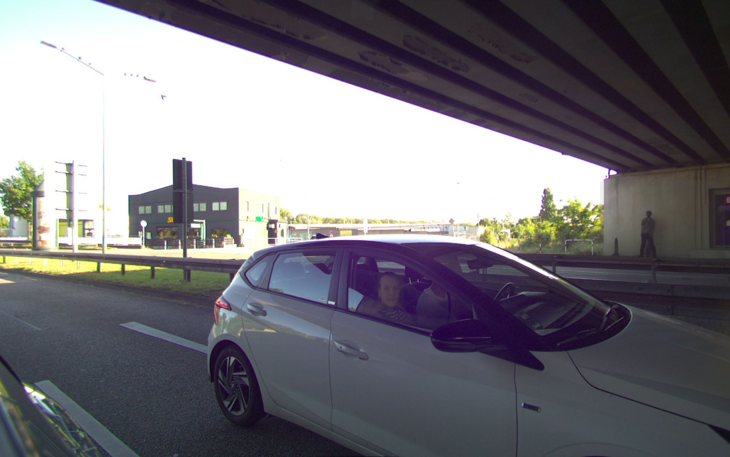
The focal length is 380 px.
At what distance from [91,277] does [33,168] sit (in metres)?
42.6

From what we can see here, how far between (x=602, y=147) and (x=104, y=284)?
19.2 metres

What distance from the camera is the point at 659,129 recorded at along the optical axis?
15572mm

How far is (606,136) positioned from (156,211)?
5258cm

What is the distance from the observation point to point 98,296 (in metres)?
9.66

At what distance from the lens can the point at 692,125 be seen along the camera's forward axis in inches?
518

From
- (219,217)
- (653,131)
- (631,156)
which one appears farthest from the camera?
(219,217)

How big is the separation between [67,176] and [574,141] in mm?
25291

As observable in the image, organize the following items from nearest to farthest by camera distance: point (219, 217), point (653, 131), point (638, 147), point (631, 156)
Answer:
1. point (653, 131)
2. point (638, 147)
3. point (631, 156)
4. point (219, 217)

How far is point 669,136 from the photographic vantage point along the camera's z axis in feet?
54.6

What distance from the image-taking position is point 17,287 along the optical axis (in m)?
12.0

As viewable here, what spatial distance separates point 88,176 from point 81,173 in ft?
1.11

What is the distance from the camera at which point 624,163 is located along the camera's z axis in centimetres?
1958

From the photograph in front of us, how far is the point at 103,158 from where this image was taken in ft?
63.0

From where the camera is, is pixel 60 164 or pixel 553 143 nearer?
pixel 553 143

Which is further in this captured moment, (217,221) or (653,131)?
(217,221)

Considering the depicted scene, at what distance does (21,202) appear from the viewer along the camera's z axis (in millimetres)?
43249

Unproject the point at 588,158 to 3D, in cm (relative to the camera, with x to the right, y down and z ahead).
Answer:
(1100, -320, 1822)

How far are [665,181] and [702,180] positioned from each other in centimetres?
143

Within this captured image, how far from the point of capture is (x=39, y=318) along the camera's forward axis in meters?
7.03

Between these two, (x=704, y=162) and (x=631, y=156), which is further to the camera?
(x=704, y=162)

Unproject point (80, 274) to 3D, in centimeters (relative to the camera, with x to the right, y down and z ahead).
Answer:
(-993, 164, 1352)

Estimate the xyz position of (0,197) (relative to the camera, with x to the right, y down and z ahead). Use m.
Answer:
(-40.50, -3.28, 42.80)
